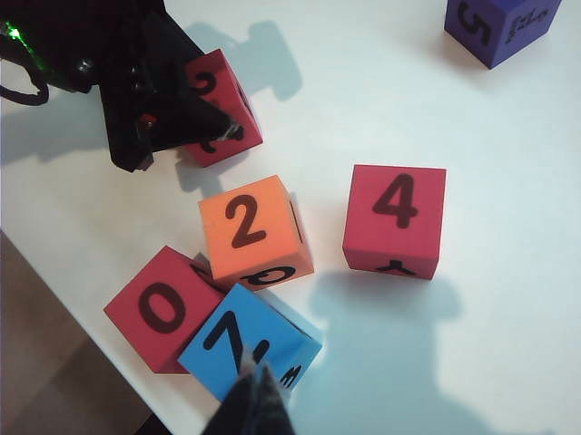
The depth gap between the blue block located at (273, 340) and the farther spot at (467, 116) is 0.07 metres.
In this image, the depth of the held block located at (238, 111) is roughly 0.28 metres.
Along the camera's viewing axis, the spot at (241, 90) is 0.31 metres out.
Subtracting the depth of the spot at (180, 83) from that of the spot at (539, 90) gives 0.06 metres.
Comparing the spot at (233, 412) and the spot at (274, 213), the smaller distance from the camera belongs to the spot at (233, 412).
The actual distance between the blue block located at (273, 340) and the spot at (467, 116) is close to 0.20 metres.
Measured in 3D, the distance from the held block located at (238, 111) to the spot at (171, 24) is 0.07 metres.
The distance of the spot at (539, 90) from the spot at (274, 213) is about 0.20 metres.
